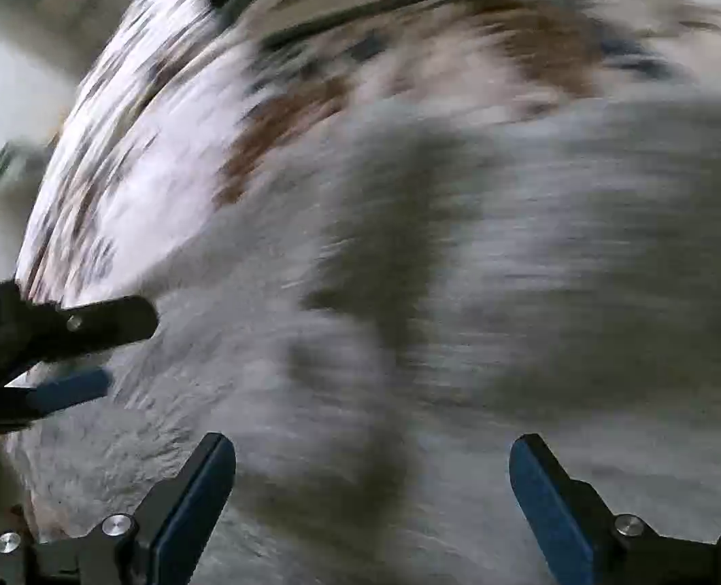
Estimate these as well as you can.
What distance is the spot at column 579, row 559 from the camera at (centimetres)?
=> around 6.1 cm
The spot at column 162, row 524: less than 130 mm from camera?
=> yep
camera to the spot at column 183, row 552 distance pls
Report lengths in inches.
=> around 2.6 in
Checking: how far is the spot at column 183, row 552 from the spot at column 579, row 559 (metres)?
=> around 0.078 m
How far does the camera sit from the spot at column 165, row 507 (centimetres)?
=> around 7.2 cm
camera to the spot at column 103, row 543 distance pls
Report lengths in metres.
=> around 0.058 m
